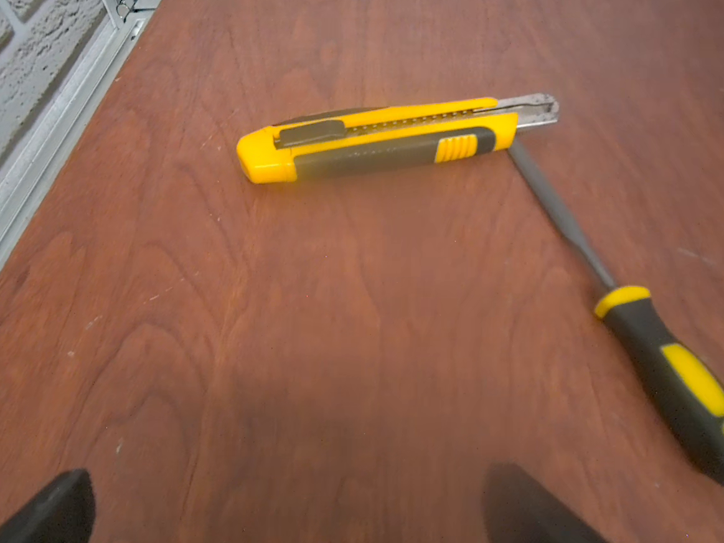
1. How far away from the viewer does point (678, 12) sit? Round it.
28 centimeters
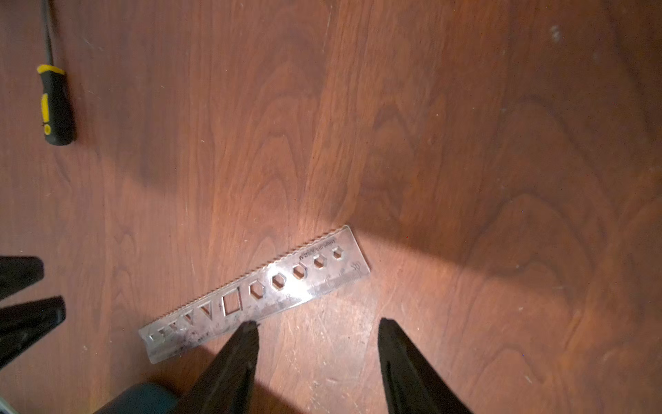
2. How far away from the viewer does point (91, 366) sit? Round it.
23 centimeters
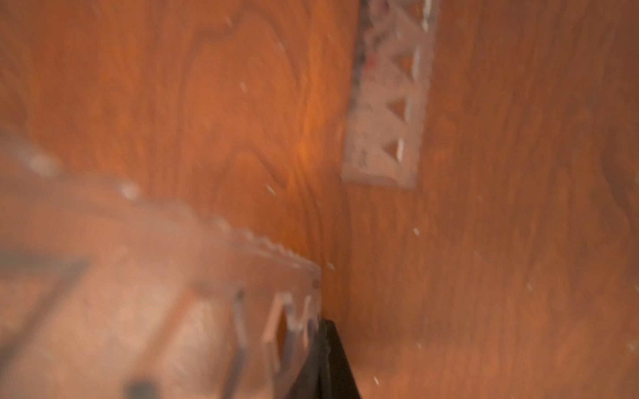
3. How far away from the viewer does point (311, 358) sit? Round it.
8 centimeters
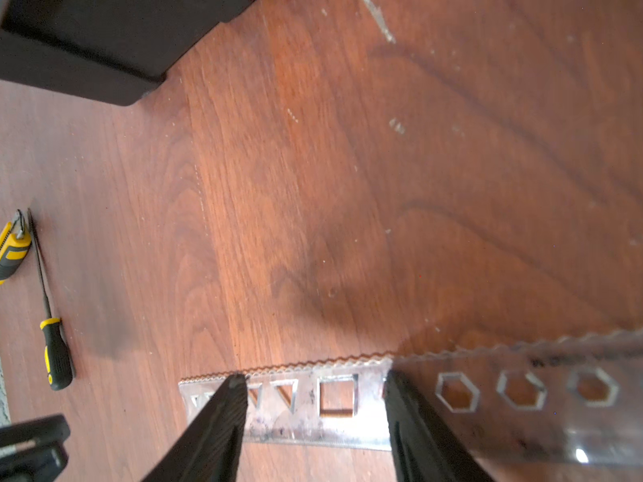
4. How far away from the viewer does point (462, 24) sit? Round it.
8 centimeters
